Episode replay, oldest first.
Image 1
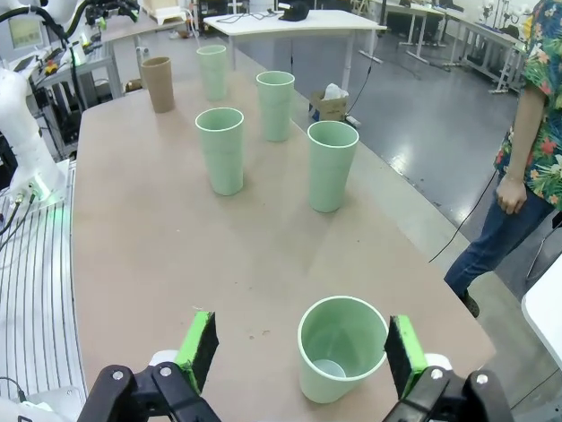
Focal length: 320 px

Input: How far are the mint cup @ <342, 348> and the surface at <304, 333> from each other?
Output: 9.2 centimeters
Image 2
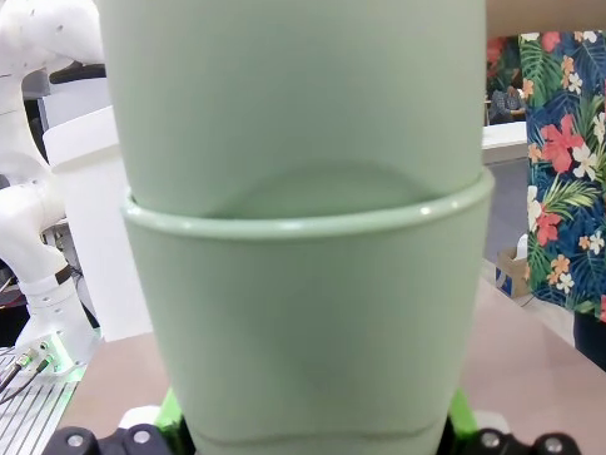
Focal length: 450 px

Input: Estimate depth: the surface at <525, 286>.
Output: 215.8 centimeters
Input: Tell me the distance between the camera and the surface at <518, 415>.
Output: 36.3 centimeters
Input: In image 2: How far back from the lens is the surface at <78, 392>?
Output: 51.8 centimeters
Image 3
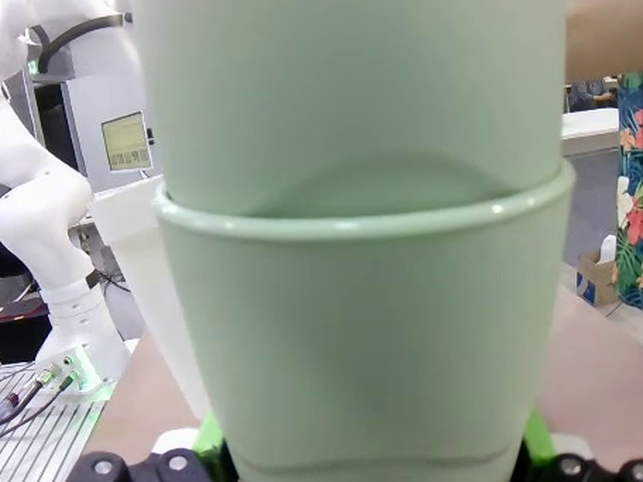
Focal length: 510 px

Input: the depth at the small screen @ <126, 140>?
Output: 325.2 centimeters
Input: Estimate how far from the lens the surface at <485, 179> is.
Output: 6.5 centimeters
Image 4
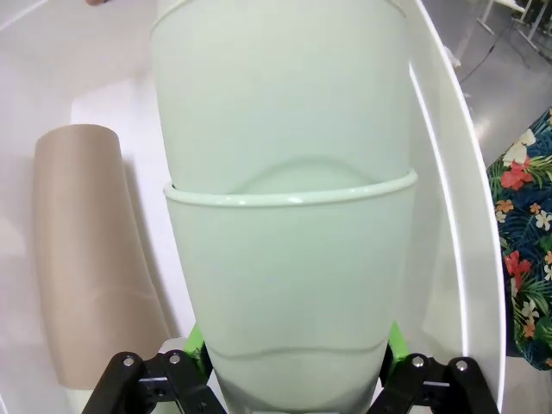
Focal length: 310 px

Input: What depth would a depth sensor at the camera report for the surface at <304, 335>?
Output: 7.7 centimeters
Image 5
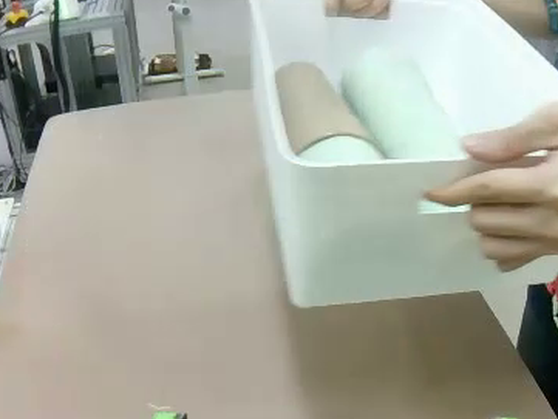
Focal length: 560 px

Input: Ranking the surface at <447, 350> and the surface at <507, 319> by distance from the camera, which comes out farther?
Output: The surface at <507, 319>
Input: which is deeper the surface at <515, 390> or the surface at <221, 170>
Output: The surface at <221, 170>
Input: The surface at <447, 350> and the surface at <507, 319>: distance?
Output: 135.9 centimeters
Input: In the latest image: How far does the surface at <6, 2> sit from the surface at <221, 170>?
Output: 226.5 centimeters
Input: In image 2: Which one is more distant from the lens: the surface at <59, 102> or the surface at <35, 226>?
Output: The surface at <59, 102>
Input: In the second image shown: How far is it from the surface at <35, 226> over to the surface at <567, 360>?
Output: 88.3 centimeters
